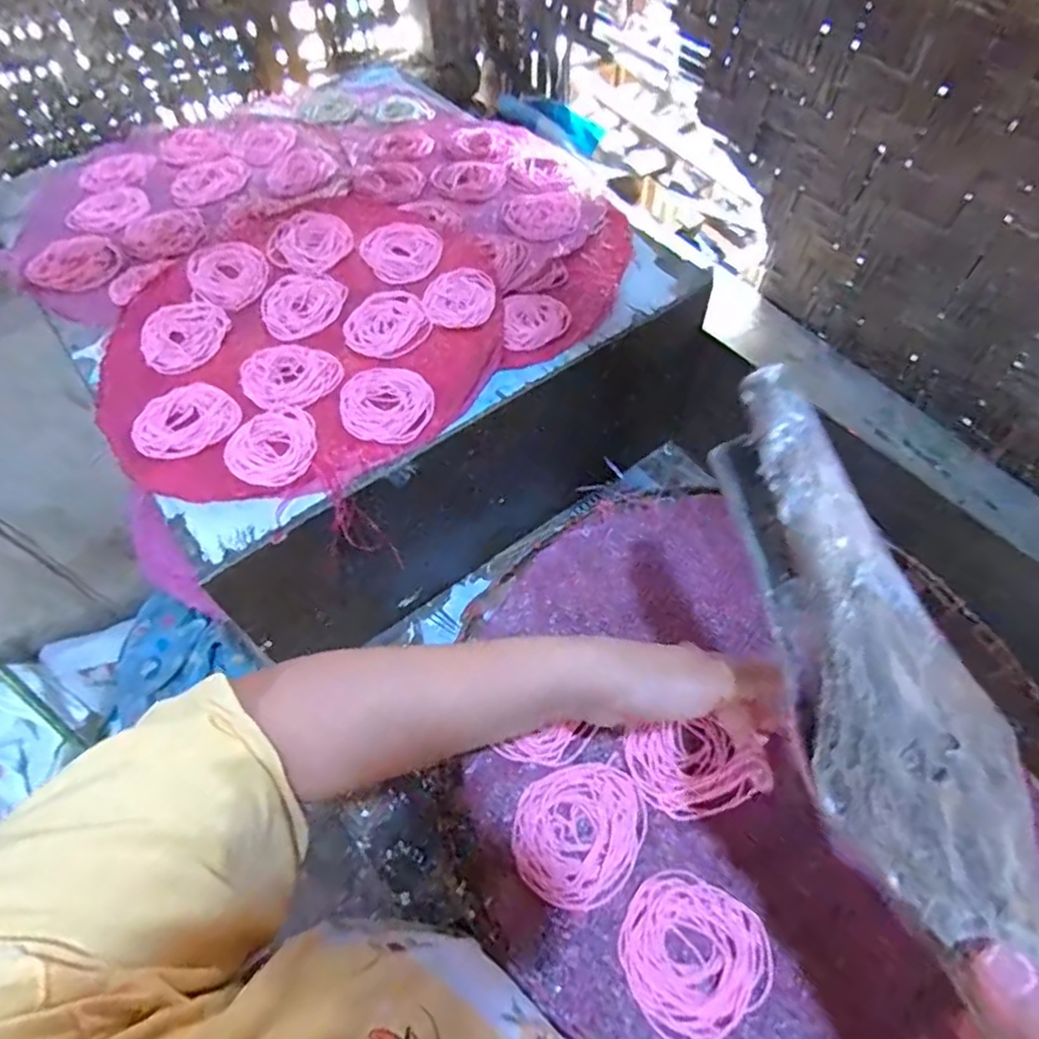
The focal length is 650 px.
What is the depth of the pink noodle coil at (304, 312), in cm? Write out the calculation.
Endpoints: (260, 303), (345, 302)
True size ≈ 7.7 cm
Apparent size = √((345 − 260)² + (303 − 302)²) = 85 px
Depth = focal length × true size / apparent size = 650 × 7.7 / 85 = 58.9 cm
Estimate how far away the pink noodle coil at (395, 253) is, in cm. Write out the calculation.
Endpoints: (358, 249), (442, 249)
True size ≈ 8.1 cm
Apparent size = 442 − 358 = 84 px
Depth = focal length × true size / apparent size = 650 × 8.1 / 84 = 62.7 cm
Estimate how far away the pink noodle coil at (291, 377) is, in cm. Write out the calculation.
Endpoints: (240, 378), (344, 374)
True size ≈ 8.7 cm
Apparent size = √((344 − 240)² + (378 − 374)²) = 104 px
Depth = focal length × true size / apparent size = 650 × 8.7 / 104 = 54.4 cm
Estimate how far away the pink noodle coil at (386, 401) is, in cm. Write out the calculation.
Endpoints: (338, 406), (435, 406)
True size ≈ 7.9 cm
Apparent size = 435 − 338 = 97 px
Depth = focal length × true size / apparent size = 650 × 7.9 / 97 = 52.9 cm
